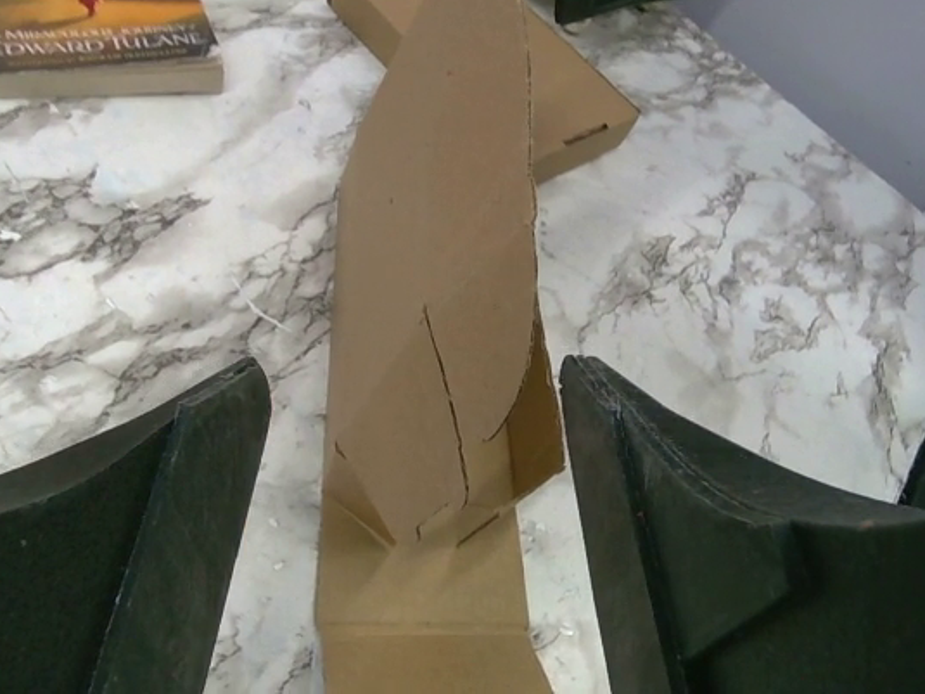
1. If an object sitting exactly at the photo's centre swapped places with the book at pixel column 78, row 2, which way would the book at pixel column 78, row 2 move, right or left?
Right.
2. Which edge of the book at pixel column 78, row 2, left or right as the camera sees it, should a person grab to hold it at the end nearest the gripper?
Right.
